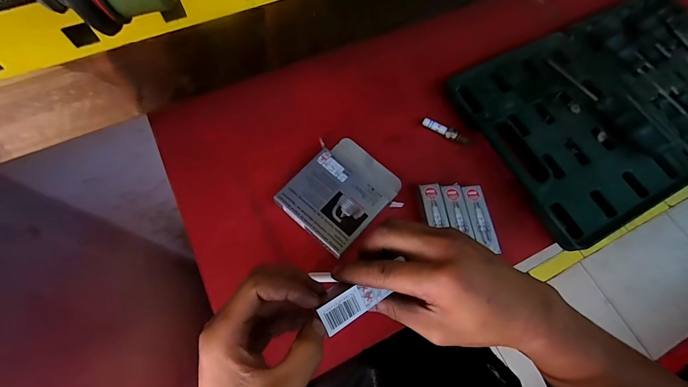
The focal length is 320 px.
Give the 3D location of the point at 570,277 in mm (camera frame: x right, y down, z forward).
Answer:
(1145, 424, 1628)

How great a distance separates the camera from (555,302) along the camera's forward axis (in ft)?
0.84

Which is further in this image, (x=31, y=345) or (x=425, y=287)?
(x=31, y=345)

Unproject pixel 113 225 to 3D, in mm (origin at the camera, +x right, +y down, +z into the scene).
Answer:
(-499, 70, 698)

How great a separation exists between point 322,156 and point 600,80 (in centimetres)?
41.1

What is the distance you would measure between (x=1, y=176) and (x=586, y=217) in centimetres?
76.3

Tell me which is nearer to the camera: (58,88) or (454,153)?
(58,88)

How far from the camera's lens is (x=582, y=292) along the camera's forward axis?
5.299ft

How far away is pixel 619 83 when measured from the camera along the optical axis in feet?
1.49

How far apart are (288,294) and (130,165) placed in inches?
18.35

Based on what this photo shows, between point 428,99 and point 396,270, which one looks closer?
point 396,270

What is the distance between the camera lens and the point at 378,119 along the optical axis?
0.45 metres

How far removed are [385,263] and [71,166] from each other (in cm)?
51.7

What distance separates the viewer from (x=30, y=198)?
48.9 cm

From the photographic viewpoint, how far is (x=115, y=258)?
648 mm

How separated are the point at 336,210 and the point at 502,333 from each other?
0.656 feet

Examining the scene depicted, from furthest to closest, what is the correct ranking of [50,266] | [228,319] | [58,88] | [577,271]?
[577,271] > [50,266] > [228,319] > [58,88]

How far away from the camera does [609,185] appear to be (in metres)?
0.40

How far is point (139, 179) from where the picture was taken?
58.3 cm

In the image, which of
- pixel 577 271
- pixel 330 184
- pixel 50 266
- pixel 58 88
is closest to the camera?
pixel 58 88

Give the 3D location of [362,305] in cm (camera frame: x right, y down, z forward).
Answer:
(1.5, 8.9, 25.6)

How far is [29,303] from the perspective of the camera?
1.359 ft

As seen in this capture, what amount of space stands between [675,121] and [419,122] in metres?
0.34
